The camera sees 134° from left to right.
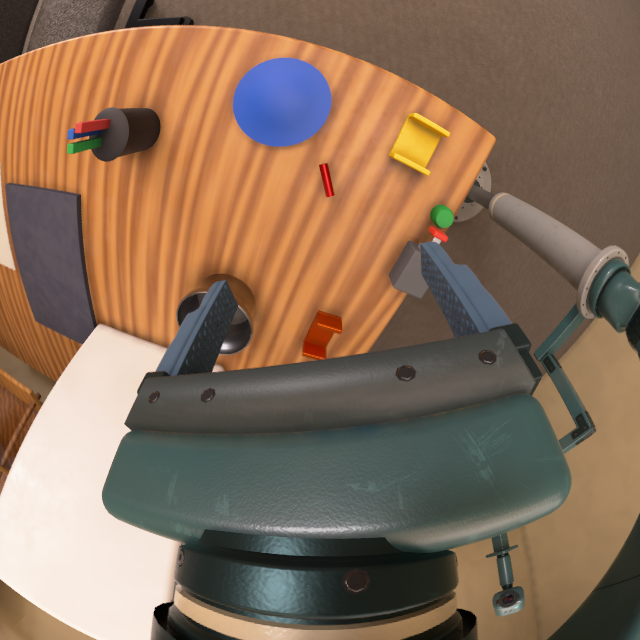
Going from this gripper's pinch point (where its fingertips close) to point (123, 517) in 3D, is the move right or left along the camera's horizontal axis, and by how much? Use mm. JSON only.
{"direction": "left", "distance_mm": 49}

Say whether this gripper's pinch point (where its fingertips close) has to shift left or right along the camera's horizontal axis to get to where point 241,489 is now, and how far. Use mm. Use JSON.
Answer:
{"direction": "left", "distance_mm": 17}

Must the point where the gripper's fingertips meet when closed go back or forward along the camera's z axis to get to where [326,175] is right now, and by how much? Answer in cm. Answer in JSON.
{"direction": "forward", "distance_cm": 27.2}

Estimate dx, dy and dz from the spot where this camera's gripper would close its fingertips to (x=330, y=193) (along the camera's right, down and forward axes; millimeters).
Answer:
(17, -196, 292)

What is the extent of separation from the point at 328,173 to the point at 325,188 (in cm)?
2.8

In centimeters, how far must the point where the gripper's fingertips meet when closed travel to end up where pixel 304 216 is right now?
37.7

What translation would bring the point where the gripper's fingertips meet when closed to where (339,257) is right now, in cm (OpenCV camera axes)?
(3.8, -10.1, 38.8)

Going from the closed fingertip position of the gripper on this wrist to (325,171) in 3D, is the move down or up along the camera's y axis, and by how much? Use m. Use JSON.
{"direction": "up", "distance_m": 0.228}

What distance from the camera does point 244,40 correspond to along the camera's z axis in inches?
10.64

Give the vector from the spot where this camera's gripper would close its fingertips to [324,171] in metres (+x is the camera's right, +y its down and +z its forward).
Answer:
(0.006, -0.228, 0.267)

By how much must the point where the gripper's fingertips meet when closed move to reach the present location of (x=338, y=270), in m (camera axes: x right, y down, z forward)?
(0.037, -0.077, 0.407)

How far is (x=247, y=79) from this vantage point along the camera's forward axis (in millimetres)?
315

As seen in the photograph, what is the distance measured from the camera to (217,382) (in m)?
0.070

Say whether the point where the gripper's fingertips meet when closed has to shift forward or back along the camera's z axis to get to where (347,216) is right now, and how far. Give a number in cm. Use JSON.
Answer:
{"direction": "forward", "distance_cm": 33.4}

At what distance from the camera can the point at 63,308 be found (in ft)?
1.992

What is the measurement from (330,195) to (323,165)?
5.6 centimetres

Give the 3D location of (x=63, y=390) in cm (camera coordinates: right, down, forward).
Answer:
(-65.0, 17.9, 45.7)

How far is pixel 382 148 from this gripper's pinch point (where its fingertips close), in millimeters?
384

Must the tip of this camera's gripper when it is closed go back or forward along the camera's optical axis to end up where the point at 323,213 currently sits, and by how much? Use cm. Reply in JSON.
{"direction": "forward", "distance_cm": 33.1}
